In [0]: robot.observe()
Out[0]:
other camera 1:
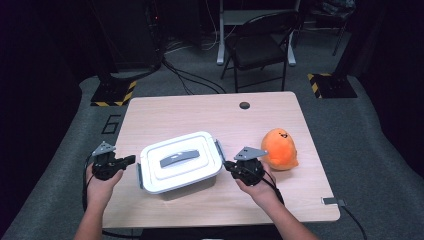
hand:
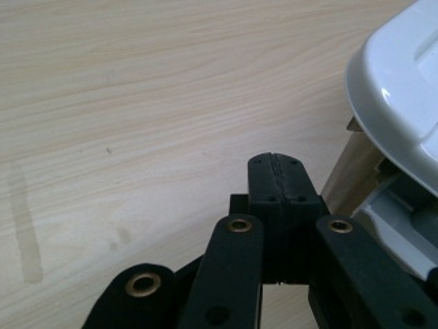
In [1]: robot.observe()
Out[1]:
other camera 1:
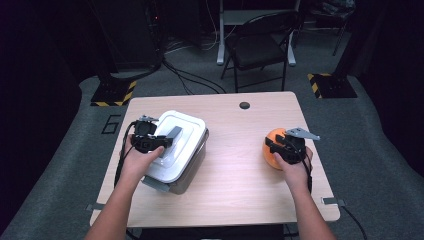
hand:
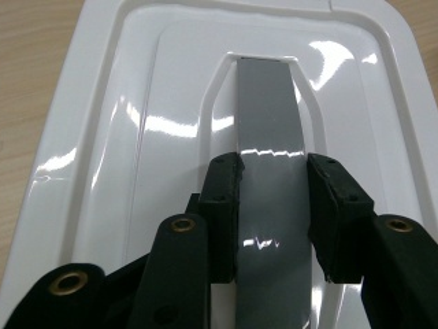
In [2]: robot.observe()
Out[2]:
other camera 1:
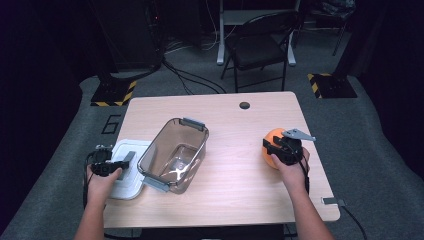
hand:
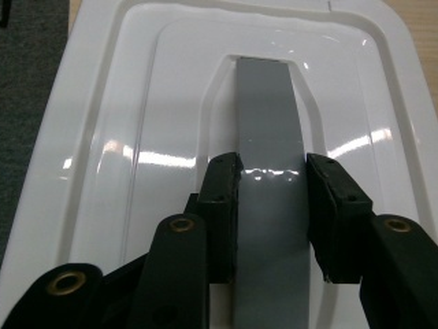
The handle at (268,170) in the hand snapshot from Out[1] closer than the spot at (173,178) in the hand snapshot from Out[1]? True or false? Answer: True
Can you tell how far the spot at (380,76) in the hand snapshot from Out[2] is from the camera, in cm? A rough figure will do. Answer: About 17cm
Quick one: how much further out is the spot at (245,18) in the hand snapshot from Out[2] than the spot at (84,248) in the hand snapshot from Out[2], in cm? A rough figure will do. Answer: About 7cm
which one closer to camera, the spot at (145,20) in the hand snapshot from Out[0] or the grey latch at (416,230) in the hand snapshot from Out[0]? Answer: The grey latch at (416,230) in the hand snapshot from Out[0]
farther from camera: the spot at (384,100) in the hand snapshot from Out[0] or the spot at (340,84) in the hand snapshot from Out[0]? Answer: The spot at (340,84) in the hand snapshot from Out[0]
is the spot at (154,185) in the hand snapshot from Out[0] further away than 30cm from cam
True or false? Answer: False
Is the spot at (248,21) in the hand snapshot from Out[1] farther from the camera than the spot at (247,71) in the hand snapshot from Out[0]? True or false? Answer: False
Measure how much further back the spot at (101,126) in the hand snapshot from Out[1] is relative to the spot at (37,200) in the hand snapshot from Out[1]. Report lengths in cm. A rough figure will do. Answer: About 4cm
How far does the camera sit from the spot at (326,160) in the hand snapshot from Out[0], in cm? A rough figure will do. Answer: About 24cm
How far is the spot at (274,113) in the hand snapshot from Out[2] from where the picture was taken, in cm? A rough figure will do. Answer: About 13cm
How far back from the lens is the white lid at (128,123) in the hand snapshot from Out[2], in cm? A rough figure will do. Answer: About 14cm
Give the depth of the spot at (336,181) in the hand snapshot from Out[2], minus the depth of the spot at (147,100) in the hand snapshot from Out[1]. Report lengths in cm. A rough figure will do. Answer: -9cm
